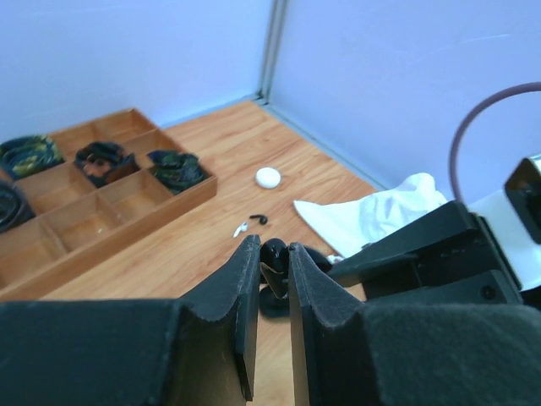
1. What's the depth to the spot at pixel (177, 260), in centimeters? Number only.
50.9
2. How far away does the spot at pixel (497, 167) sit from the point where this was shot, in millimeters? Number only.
629
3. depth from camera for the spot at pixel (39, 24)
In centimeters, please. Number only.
48.0
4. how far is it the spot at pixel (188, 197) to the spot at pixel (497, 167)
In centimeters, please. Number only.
58.0
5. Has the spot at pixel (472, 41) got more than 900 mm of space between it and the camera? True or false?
false
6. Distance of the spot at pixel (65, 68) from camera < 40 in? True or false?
true
